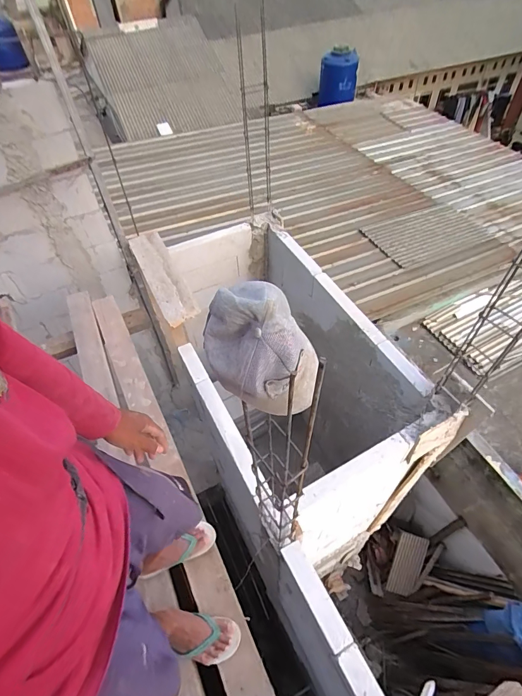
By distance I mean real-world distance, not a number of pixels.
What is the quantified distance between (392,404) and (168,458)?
1.23m

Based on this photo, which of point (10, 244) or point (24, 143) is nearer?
point (24, 143)

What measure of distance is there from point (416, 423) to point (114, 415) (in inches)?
55.74

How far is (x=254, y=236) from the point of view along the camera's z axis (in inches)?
102.77

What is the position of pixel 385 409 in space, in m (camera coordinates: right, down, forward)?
(0.704, 0.349, 2.146)

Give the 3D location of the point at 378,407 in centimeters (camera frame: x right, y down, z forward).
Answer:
(67.9, 34.2, 219.1)

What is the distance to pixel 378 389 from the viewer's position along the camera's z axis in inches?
83.64

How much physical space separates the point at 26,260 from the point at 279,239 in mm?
1456

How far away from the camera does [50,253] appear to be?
208.3 cm

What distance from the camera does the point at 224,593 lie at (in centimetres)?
119.8

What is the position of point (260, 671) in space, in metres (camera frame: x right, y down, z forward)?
(-0.003, 0.922, 1.079)

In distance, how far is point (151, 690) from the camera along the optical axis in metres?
0.62

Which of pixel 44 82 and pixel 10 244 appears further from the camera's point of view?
pixel 10 244

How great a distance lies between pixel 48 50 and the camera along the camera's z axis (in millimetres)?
1533

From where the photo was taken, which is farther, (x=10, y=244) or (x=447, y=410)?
(x=10, y=244)

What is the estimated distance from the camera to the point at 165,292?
1.94 metres

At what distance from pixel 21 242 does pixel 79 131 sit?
639 millimetres

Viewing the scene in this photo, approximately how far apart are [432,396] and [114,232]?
77.28 inches

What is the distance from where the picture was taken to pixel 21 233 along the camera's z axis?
1.93m

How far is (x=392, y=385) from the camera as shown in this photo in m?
1.98

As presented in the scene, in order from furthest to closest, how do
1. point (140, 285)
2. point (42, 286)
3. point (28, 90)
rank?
point (140, 285) > point (42, 286) > point (28, 90)

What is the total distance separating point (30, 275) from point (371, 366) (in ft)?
6.47

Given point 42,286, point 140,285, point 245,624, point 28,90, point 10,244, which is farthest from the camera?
point 140,285
